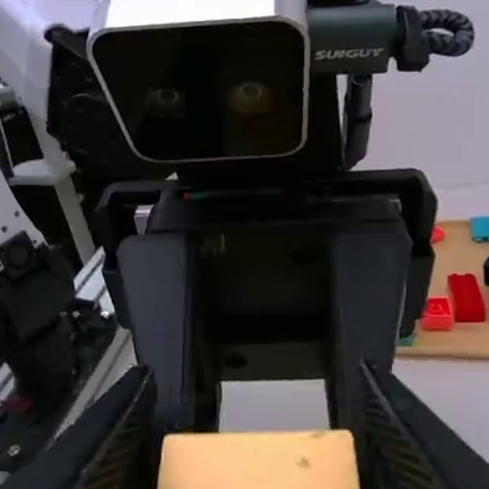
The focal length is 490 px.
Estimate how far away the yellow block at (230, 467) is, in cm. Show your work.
True size ≈ 3.2 cm
Opposite edges: (160, 467), (355, 467)
Size in the image = 355 - 160 = 195 px
Distance = focal length · true size / size in the image = 490 · 3.2 / 195 = 8.0 cm
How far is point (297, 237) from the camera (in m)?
0.13
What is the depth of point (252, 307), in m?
0.15
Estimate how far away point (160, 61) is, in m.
0.09
